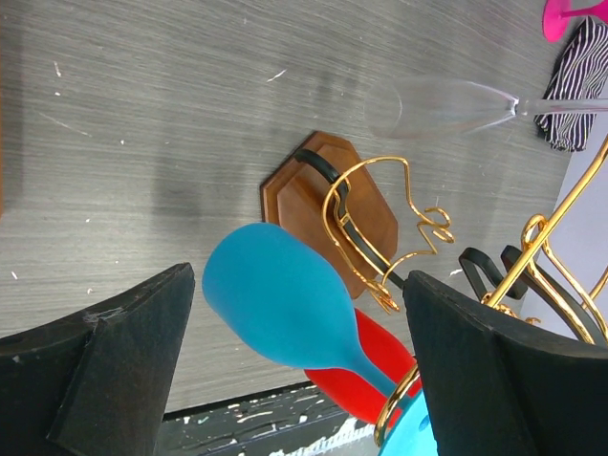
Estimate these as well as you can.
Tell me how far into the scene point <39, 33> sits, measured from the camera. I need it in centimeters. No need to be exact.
27 centimeters

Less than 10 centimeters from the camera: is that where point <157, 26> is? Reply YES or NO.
NO

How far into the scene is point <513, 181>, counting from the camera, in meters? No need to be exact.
0.65 meters

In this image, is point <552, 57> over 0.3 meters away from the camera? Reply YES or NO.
YES

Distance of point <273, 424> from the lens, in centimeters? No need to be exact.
50 centimeters

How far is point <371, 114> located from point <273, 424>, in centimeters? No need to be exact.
42 centimeters

